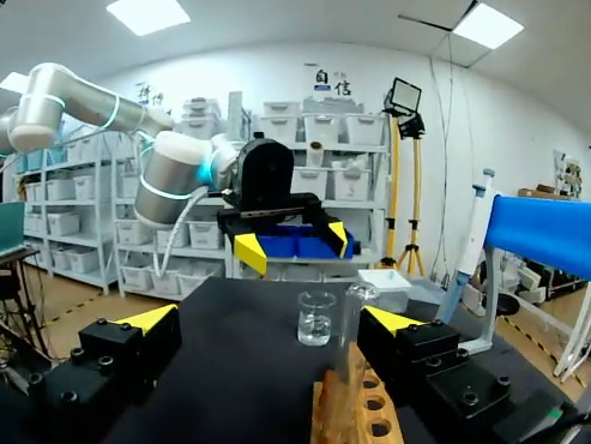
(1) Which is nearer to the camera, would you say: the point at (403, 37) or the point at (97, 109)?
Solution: The point at (97, 109)
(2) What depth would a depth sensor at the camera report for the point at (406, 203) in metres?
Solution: 2.28 metres
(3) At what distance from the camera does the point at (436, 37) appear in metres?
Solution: 1.73 metres
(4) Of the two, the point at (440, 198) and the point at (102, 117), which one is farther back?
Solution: The point at (440, 198)
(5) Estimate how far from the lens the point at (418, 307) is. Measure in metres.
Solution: 0.53 metres
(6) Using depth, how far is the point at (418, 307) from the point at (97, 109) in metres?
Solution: 0.91 metres
